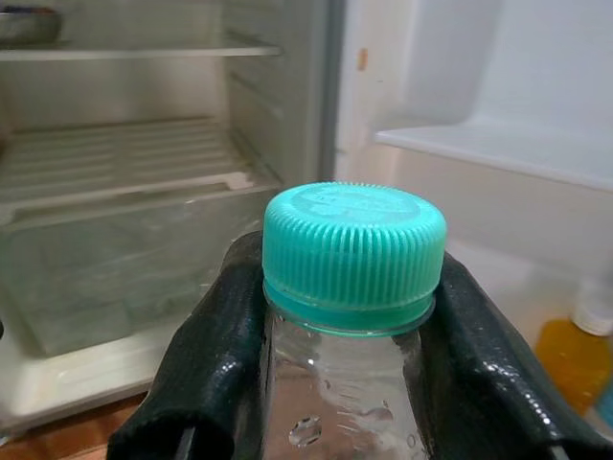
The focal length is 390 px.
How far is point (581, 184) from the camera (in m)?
0.243
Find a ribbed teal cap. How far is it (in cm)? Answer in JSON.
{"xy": [351, 258], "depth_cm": 5.9}
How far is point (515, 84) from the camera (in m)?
0.285
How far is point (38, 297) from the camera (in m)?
0.504
